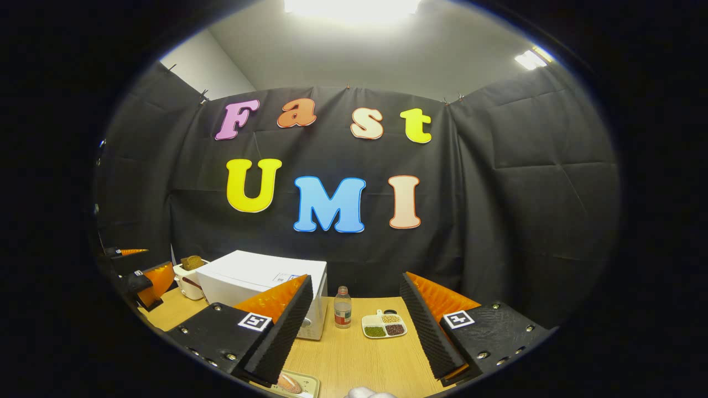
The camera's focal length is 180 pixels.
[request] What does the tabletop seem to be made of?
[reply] It looks like light-coloured wood.
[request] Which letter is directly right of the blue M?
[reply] The letter I
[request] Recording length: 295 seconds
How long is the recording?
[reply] 295 seconds
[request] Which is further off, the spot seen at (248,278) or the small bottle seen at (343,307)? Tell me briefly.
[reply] Probably the small bottle.
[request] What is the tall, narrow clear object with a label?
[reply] A bottle
